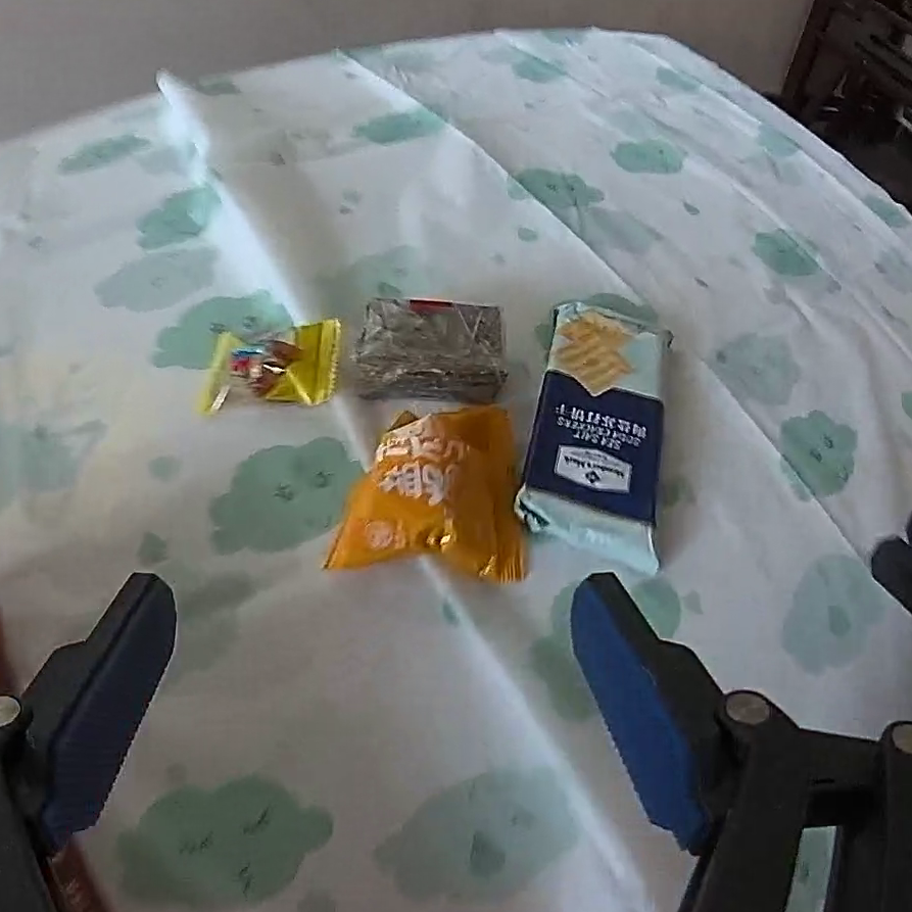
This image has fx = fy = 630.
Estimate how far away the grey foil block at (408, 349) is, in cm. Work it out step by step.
Real size ≈ 6.2 cm
Opposite edges: (350, 347), (505, 354)
Size in the image = √((505 − 350)² + (354 − 347)²) = 155 px
Distance from the camera = focal length × real size ÷ size in the image = 630 × 6.2 ÷ 155 = 25.2 cm
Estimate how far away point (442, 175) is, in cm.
36.4
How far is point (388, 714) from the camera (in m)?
0.19
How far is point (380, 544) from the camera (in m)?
0.20
